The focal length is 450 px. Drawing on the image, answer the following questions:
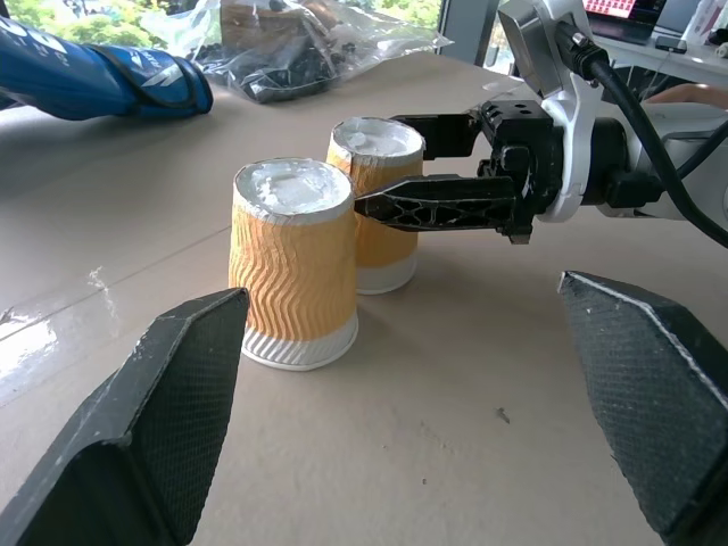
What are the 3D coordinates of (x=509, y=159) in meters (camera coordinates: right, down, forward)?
(0.070, -0.056, 0.218)

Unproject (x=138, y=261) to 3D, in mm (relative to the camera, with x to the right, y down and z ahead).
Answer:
(-140, -8, 276)

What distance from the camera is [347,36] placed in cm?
55.6

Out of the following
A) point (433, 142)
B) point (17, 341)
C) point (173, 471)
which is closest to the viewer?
point (173, 471)

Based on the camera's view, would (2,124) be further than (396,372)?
Yes

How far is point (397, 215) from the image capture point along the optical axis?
0.729ft

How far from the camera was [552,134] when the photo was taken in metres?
0.215

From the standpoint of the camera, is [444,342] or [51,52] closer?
[444,342]

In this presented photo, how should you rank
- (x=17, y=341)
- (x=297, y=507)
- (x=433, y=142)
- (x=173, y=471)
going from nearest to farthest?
(x=173, y=471) → (x=297, y=507) → (x=17, y=341) → (x=433, y=142)

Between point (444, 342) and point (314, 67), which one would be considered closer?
point (444, 342)

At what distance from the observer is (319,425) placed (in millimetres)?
206

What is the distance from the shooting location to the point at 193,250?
0.290 meters

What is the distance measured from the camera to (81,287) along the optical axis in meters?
0.254

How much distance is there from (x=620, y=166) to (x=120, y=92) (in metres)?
0.366

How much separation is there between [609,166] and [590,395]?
0.170 meters

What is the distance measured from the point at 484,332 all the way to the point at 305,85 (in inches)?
14.74

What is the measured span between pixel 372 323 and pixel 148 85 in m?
0.294

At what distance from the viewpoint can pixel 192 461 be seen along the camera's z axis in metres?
0.071

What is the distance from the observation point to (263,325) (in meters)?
0.215

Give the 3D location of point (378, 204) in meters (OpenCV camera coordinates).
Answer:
(0.007, -0.034, 0.219)

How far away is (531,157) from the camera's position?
0.717ft

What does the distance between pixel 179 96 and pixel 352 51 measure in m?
0.240

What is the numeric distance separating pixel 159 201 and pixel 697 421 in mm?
340
